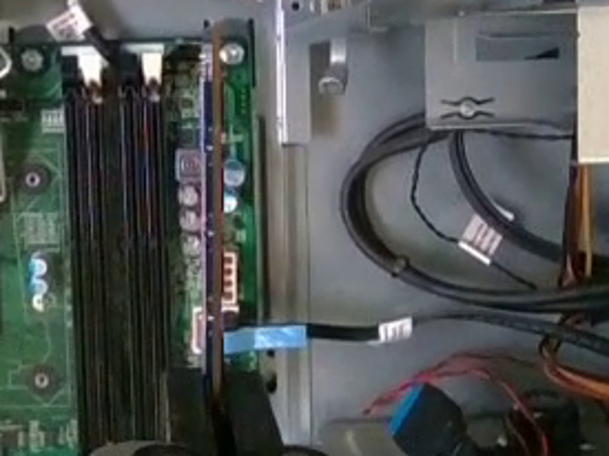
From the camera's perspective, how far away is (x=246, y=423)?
5.57 inches

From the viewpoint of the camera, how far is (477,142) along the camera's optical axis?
339 mm

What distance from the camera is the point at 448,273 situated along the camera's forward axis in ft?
1.146

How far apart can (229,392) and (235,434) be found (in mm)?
18

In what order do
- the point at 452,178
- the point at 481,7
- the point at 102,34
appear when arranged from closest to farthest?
the point at 481,7, the point at 102,34, the point at 452,178

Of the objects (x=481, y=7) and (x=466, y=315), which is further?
(x=466, y=315)

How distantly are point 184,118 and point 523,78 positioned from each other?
0.373 ft

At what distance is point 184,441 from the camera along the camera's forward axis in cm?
13.3

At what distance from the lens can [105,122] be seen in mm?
302

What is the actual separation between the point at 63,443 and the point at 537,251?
0.183 meters

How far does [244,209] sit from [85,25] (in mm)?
88

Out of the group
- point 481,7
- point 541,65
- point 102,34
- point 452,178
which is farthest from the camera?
point 452,178

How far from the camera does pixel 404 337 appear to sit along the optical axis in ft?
1.099

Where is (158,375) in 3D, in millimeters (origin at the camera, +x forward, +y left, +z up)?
(322, 54, -53)

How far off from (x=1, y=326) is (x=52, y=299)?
2.2cm

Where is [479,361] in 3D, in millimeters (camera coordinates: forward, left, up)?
(354, -64, -50)

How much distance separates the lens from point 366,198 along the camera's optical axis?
1.124ft

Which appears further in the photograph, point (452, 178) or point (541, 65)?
point (452, 178)

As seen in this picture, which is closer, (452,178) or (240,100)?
(240,100)

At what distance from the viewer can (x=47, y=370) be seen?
32.1 cm

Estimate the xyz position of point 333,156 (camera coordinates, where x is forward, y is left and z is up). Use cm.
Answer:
(33.7, -1.0, 2.8)

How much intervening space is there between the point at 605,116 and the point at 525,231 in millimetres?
134

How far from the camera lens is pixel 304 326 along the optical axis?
12.58 inches
